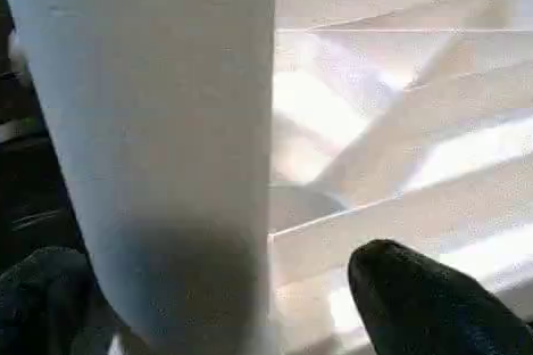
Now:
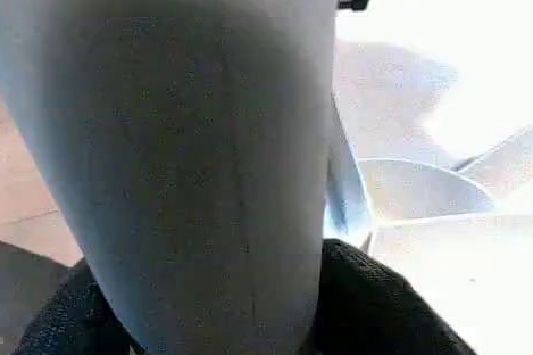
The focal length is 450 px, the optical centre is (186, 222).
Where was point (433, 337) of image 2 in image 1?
on the gripper
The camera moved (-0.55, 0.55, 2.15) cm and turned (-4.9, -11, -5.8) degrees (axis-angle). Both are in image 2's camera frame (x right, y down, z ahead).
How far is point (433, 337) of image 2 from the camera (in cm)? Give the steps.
Same point in image 1: it moves with the camera, so can't triangulate
Depth by eye ≈ 7.0 cm
